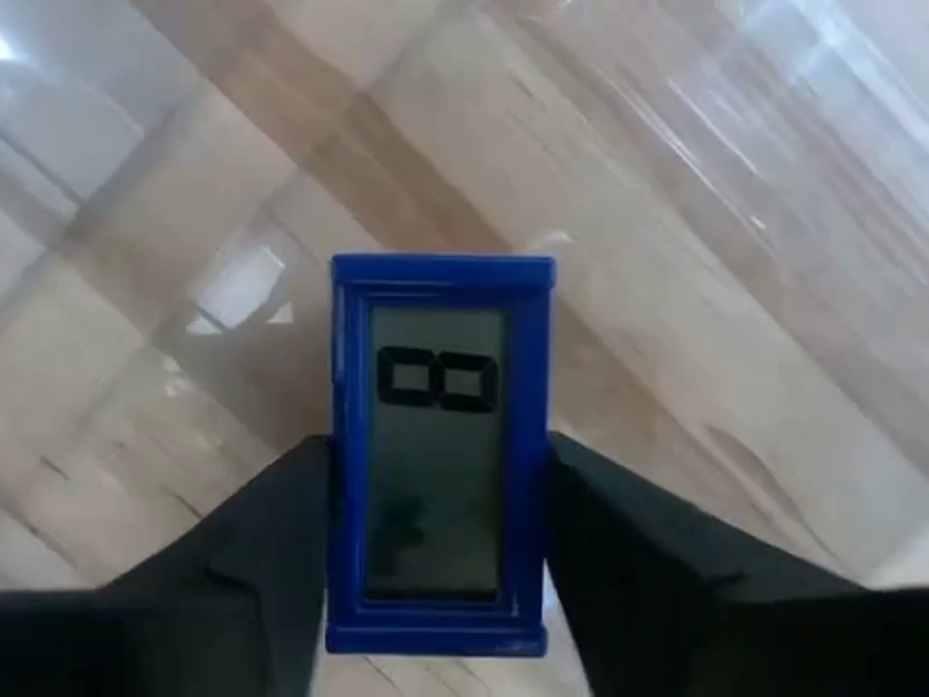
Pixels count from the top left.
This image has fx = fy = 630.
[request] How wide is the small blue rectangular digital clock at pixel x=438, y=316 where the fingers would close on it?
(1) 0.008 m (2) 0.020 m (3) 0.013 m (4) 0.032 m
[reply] (4)
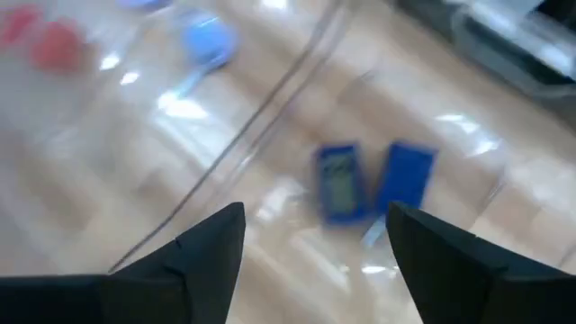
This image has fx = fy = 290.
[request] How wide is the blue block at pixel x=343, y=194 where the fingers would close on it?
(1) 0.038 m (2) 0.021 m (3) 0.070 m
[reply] (1)
